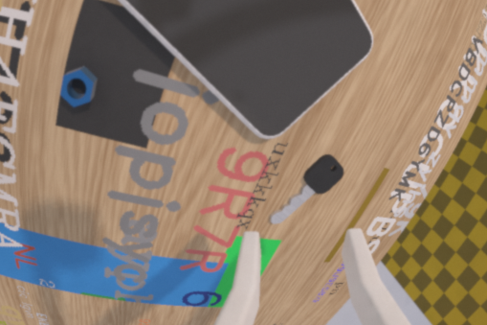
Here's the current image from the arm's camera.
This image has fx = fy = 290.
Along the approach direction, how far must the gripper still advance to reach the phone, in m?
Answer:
About 0.033 meters.
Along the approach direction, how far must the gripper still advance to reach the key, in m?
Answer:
About 0.047 meters.
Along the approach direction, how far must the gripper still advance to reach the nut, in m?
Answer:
About 0.014 meters.
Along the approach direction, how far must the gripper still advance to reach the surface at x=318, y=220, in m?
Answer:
About 0.050 meters.
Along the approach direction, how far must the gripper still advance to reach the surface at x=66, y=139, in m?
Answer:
About 0.013 meters.
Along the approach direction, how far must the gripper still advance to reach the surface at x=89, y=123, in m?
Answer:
About 0.018 meters.
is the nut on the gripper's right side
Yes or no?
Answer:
No.
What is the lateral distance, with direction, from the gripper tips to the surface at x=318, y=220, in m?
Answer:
Right: 0.016 meters.
